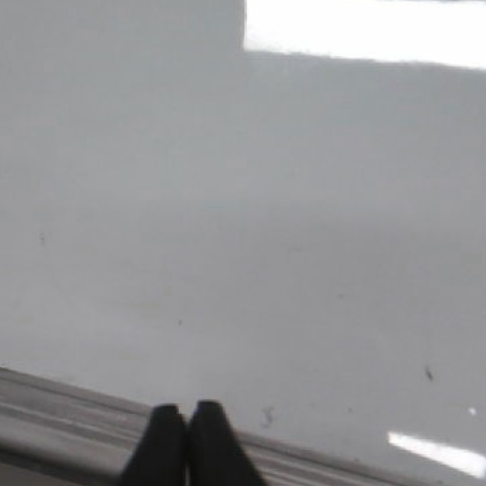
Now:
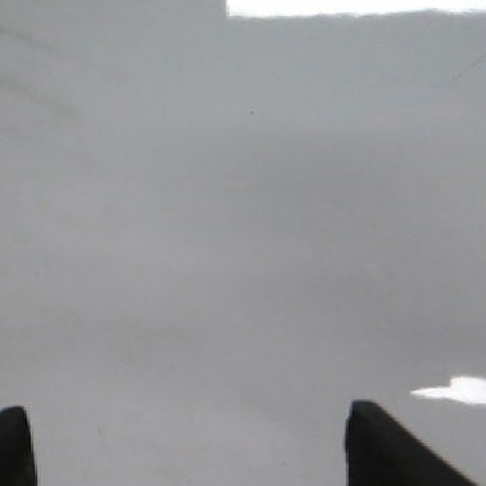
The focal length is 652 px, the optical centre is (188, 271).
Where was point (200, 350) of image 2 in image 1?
[216, 116]
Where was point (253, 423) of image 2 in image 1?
[289, 232]
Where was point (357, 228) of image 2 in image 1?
out of view
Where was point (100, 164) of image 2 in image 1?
out of view
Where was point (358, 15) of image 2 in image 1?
out of view
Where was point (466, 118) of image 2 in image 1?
out of view
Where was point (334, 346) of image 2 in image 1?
[436, 112]
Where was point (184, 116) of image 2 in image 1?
out of view
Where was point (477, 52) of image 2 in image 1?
out of view
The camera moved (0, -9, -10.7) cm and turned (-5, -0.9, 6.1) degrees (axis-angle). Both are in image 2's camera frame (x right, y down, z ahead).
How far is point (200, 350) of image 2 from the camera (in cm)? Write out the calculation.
Same point in image 1: (216, 116)
Lens distortion: small
With the camera's turn undone = (216, 116) rotated by (5, 0.9, -6.1) degrees = (207, 52)
Shift in y = 52 - 350 = -298 px
Pixels from centre = 52 - 271 = -219 px
Depth = (focal length × move down - pixels from centre × move ahead) / shift = (652 × (-9) - (-219) × (-10.7)) / (-298) = (-5868 - 2343.3) / (-298) = -8211.3 / (-298) = 27.6 cm
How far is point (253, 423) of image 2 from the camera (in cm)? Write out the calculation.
Same point in image 1: (289, 232)
Lens distortion: small
With the camera's turn undone = (289, 232) rotated by (5, 0.9, -6.1) degrees = (293, 163)
Shift in y = 163 - 423 = -260 px
Pixels from centre = 163 - 271 = -108 px
Depth = (focal length × move down - pixels from centre × move ahead) / shift = (652 × (-9) - (-108) × (-10.7)) / (-260) = (-5868 - 1155.6) / (-260) = -7023.6 / (-260) = 27.0 cm
